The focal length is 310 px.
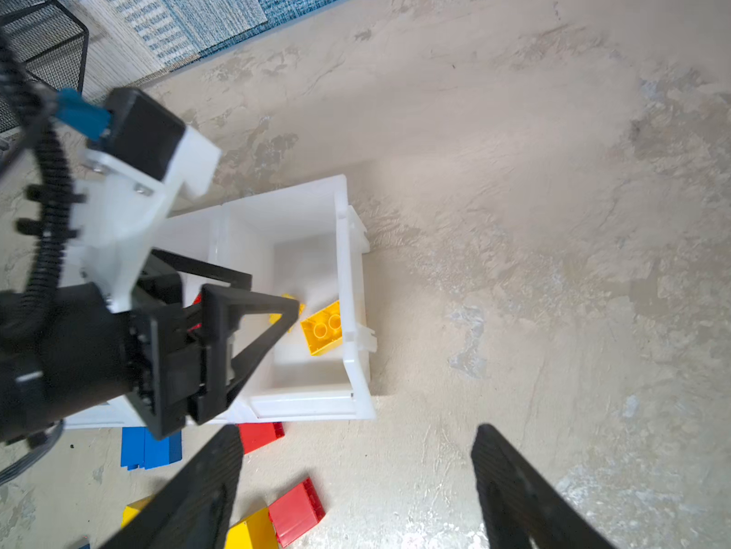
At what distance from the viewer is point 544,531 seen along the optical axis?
6.3cm

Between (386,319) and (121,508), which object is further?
(121,508)

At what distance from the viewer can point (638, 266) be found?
0.820ft

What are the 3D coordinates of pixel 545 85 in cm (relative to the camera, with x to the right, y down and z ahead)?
(17.8, -17.4, 30.7)

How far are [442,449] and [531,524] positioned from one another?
0.686 feet

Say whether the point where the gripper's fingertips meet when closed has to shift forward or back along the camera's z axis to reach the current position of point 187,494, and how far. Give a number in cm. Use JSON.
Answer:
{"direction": "back", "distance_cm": 2.8}

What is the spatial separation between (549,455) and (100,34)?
756 mm

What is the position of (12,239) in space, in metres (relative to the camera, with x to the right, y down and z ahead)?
(-0.592, -0.054, 0.501)

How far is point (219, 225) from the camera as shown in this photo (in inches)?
10.82

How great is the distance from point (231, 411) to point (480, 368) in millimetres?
217

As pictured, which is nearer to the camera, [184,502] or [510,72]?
[184,502]

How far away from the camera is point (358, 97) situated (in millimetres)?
368

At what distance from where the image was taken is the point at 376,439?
10.74 inches

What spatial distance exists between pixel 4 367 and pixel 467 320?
0.914ft

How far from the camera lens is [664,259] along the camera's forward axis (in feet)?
0.808

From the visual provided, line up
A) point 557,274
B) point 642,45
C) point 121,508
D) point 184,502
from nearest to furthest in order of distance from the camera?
point 184,502 < point 557,274 < point 642,45 < point 121,508

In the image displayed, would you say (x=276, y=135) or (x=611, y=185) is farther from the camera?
(x=276, y=135)

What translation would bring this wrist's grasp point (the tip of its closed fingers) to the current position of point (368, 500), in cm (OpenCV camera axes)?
(0.6, 12.9, 16.9)

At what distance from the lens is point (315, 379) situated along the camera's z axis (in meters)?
0.296

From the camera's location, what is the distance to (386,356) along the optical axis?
286 millimetres

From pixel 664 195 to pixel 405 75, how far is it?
0.271 m

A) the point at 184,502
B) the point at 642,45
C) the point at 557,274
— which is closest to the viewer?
the point at 184,502

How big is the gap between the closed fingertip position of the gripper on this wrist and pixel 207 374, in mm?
105

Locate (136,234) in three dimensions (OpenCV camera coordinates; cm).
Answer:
(-11.0, -1.8, 14.6)

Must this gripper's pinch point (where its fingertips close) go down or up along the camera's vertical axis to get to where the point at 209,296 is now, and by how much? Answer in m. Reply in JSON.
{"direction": "up", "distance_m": 0.038}

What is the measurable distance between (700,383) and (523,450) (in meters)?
0.128

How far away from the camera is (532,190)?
286 mm
